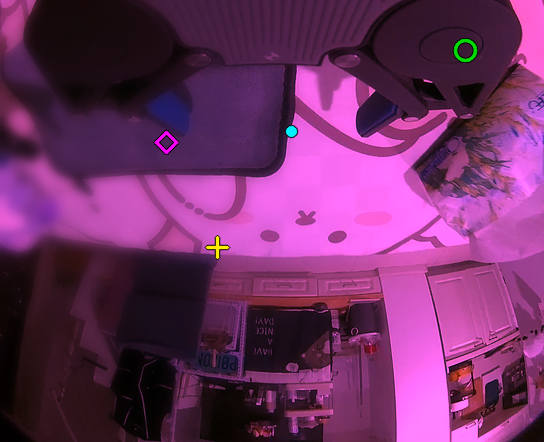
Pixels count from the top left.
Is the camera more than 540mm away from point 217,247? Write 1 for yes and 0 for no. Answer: 0
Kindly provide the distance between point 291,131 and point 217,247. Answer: 209mm
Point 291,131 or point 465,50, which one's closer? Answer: point 465,50
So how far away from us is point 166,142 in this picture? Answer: 219mm
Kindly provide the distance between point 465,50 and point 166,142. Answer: 230mm
